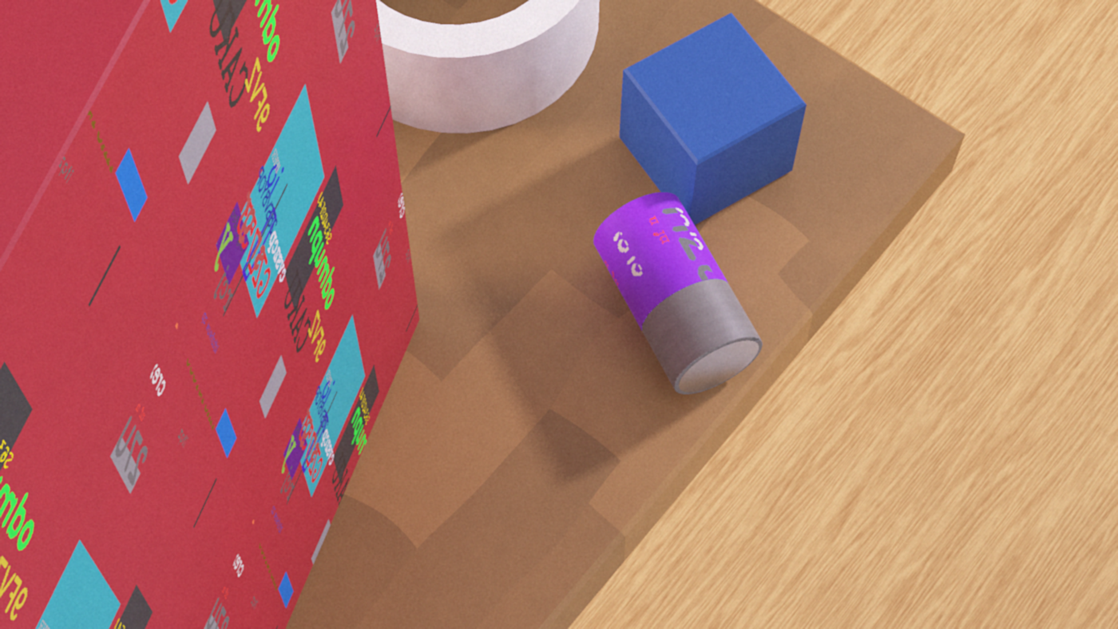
distance between the battery at (677, 293) and the cube at (711, 118) (m) ... 0.06
camera depth of the battery at (677, 293) (m) ... 0.63
pixel (257, 235)-to-cube at (711, 118) depth gap (m) ... 0.18
real distance pixel (445, 333) to pixel (294, 599) (m) ... 0.11
camera-to-pixel (566, 73) distance (m) ... 0.69
depth of pixel (603, 261) (m) ... 0.67
